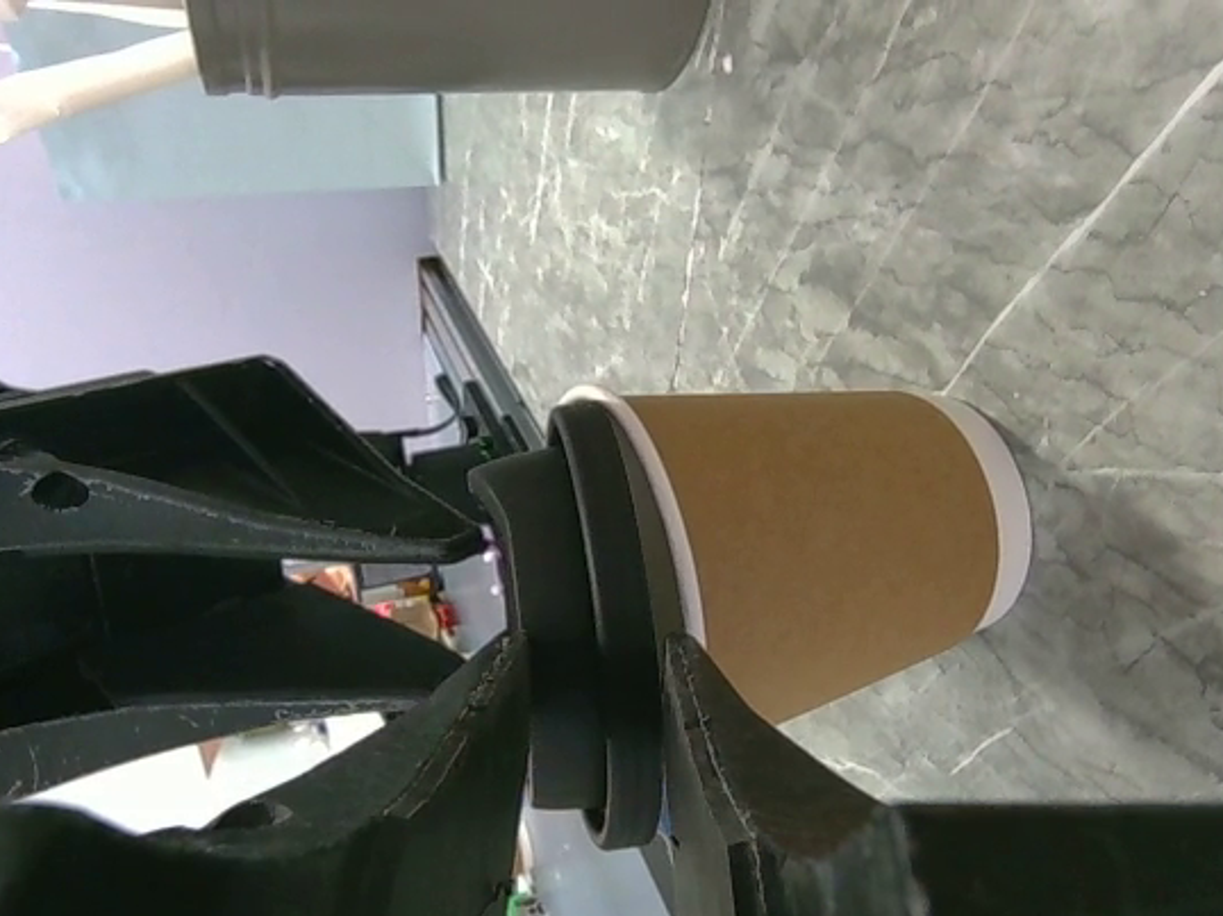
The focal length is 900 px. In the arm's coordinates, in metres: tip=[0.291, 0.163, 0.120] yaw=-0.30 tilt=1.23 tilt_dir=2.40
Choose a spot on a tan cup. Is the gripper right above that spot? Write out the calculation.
Tan cup: at (851, 528)
Spot straight below the gripper: (763, 615)
Error right in the picture: about -0.006 m, ignoring height (the point only appears right of the landing spot because of the viewpoint)
Error up in the picture: about 0.011 m
Picture right, in the arm's axes = (cos(yaw), sin(yaw)) = (cos(-0.30), sin(-0.30)) = (0.955, -0.296)
Picture up, in the arm's axes = (-sin(yaw), cos(yaw)) = (0.296, 0.955)
Move = error right * picture right + error up * picture up = -0.006 * (0.955, -0.296) + 0.011 * (0.296, 0.955) = (-0.002, 0.012) m
New position = tip + move = (0.291, 0.163) + (-0.002, 0.012) = (0.289, 0.175) m
Distance to move = sqrt((-0.002)^2 + 0.012^2) = 0.012 m
Lined up (within 0.02 m)? 0.012 < 0.02, so yes
